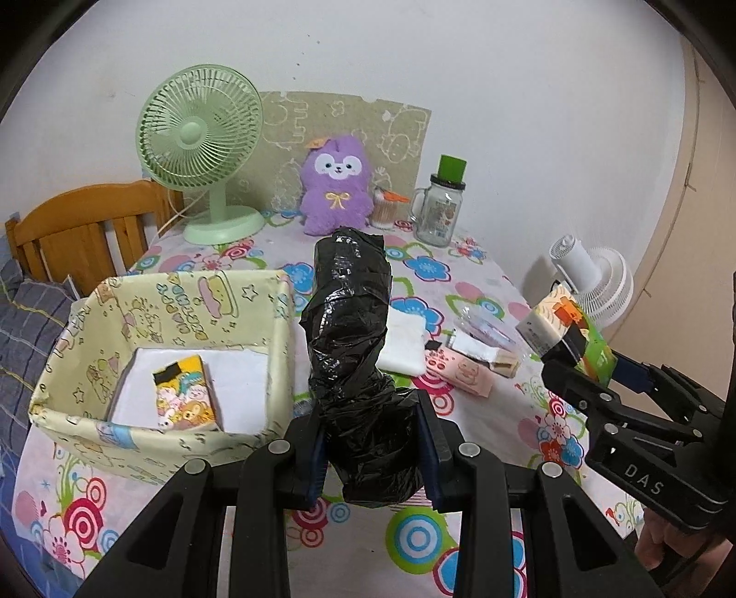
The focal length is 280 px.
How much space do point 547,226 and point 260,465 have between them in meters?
0.911

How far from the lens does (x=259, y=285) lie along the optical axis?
22.0cm

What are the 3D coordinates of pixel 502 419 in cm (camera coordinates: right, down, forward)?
(13.5, 10.1, 25.6)

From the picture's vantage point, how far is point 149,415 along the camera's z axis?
0.613 feet

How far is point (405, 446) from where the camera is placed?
0.098 m

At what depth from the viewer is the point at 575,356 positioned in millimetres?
129

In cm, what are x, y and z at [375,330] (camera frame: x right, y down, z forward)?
(0.2, 0.3, 10.1)

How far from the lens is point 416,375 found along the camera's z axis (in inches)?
10.69

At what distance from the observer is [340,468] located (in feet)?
0.318

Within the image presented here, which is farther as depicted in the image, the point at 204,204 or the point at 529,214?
the point at 529,214

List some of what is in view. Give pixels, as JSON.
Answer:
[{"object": "box", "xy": [157, 427]}]

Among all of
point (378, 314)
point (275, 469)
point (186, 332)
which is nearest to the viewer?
point (275, 469)

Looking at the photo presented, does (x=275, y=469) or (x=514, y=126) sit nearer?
(x=275, y=469)

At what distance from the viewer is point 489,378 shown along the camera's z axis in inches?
11.41

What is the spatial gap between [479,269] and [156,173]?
0.603 m

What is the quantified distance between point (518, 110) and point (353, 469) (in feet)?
2.558

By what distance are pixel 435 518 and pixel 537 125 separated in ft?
2.694

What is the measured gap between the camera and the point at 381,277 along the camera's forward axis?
108 millimetres
